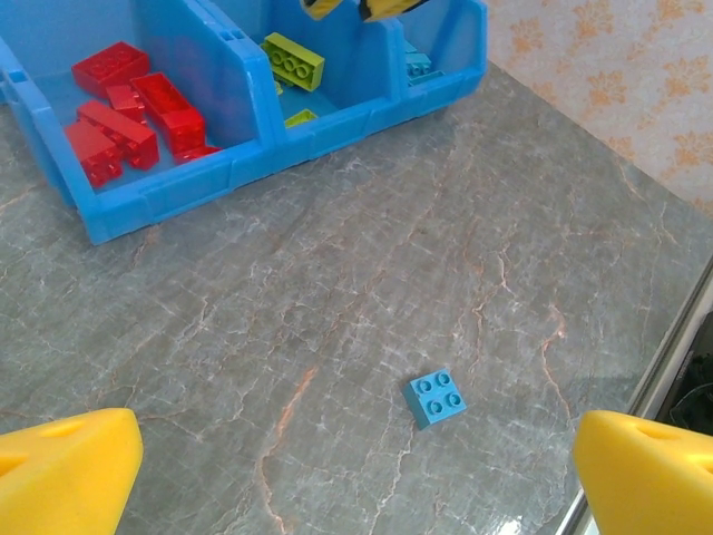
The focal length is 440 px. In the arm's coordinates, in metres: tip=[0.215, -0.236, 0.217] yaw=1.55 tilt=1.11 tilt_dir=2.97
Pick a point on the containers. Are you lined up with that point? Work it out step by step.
Containers: at (168, 192)
Where the gripper would land if lowered vertically: (265, 530)
Gap right in the image ≈ -0.098 m
Gap up in the image ≈ 0.205 m
Image right, in the arm's axes = (cos(yaw), sin(yaw)) = (cos(1.55), sin(1.55)) = (0.021, 1.000)
Image up, in the arm's axes = (-sin(yaw), cos(yaw)) = (-1.000, 0.021)
Move = gap right × image right + gap up × image up = -0.098 × (0.021, 1.000) + 0.205 × (-1.000, 0.021) = (-0.207, -0.094) m
New position = tip + move = (0.215, -0.236) + (-0.207, -0.094) = (0.008, -0.330) m
Distance to move = √((-0.207)² + (-0.094)²) = 0.227 m
Lined up (within 0.02 m)? 0.227 ≥ 0.02, so no
